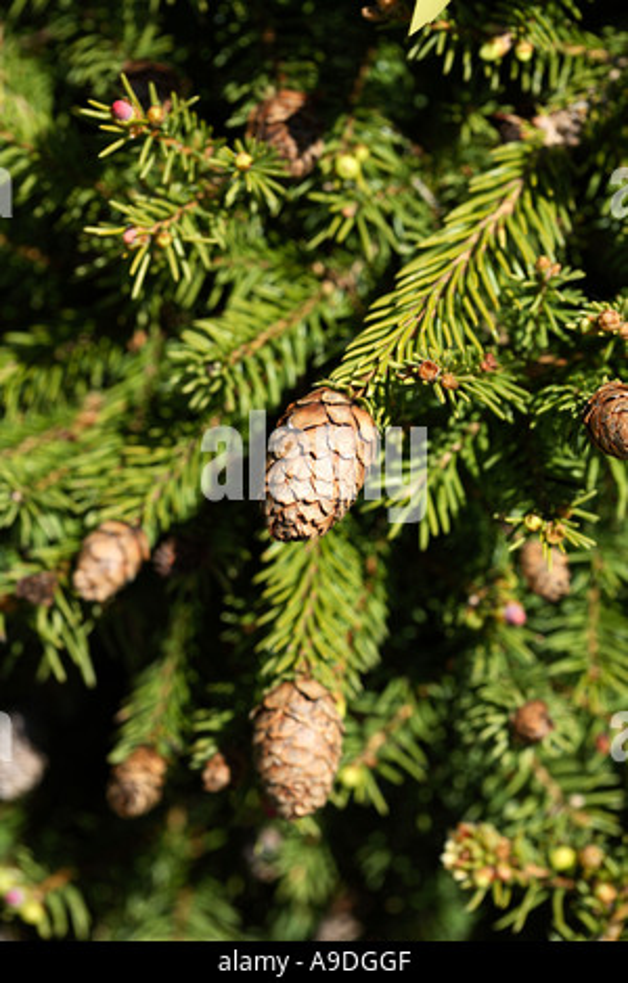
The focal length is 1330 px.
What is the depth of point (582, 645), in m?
0.36
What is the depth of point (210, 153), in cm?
32.2
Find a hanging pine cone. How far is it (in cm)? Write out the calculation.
Location: (317, 465)
Endpoints: (287, 538), (344, 396)
Span in the image = √((344 - 287)² + (538 - 396)²) = 153 px
Real span ≈ 3.2 cm
Distance from the camera = focal length · real span / span in the image = 1330 · 3.2 / 153 = 27.8 cm
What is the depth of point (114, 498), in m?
0.35
